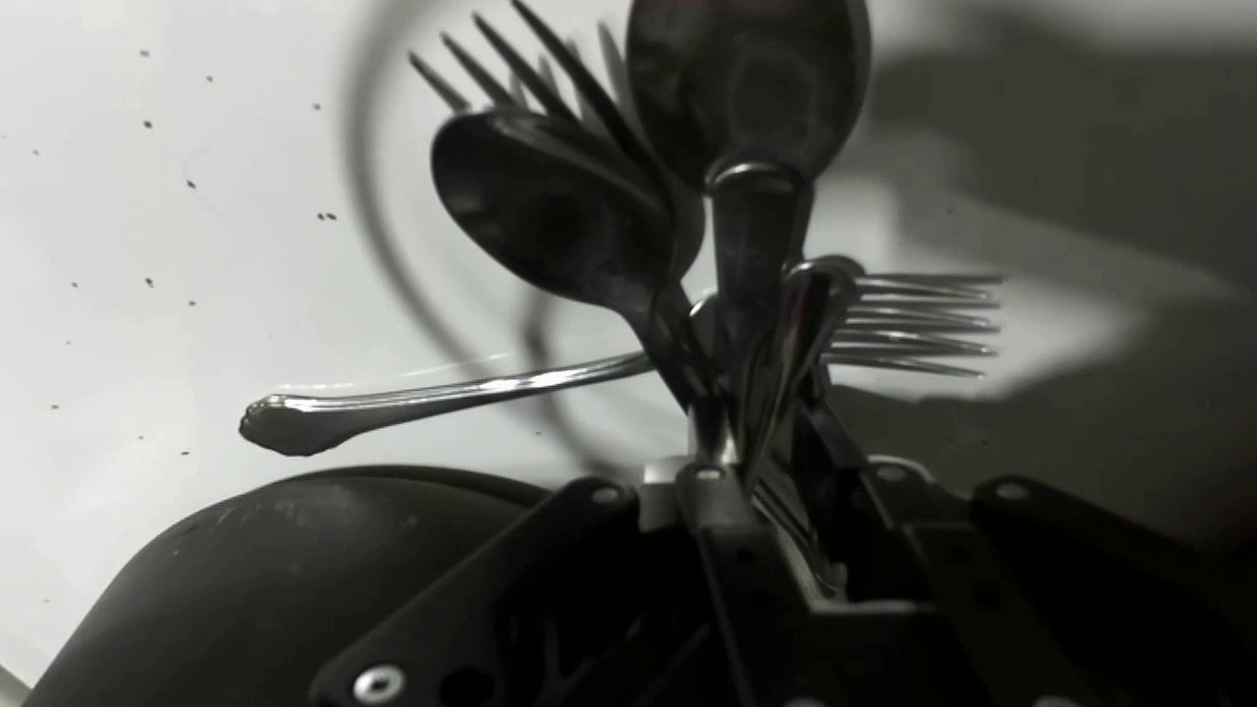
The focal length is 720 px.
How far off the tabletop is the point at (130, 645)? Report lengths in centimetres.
5.5
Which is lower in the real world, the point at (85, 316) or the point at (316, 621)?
point at (85, 316)
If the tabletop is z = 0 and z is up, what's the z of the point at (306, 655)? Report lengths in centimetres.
6.1
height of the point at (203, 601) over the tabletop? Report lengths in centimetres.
4.7
